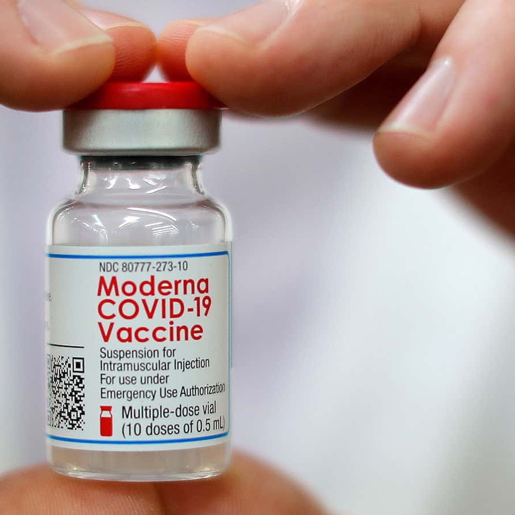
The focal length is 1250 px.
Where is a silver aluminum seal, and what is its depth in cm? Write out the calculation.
Location: (141, 131)
Edges: (64, 133), (220, 131)
Size in pixels = √((220 - 64)² + (133 - 131)²) = 156 px
Real size ≈ 2.0 cm
Distance = focal length × real size / size in pixels = 1250 × 2.0 / 156 = 16.0 cm
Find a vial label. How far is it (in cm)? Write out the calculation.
Location: (137, 347)
Edges: (130, 450), (146, 246)
Size in pixels = √((146 - 130)² + (450 - 246)²) = 205 px
Real size ≈ 2.6 cm
Distance = focal length × real size / size in pixels = 1250 × 2.6 / 205 = 15.9 cm
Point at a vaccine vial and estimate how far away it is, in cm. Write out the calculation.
Location: (139, 292)
Edges: (136, 478), (144, 82)
Size in pixels = √((144 - 136)² + (478 - 82)²) = 396 px
Real size ≈ 5.1 cm
Distance = focal length × real size / size in pixels = 1250 × 5.1 / 396 = 16.1 cm
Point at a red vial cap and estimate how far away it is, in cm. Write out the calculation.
Location: (149, 96)
Edges: (68, 107), (220, 102)
Size in pixels = √((220 - 68)² + (107 - 102)²) = 152 px
Real size ≈ 2.0 cm
Distance = focal length × real size / size in pixels = 1250 × 2.0 / 152 = 16.4 cm
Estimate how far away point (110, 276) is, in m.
0.160
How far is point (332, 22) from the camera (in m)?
0.156
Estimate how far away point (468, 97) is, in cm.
15.2
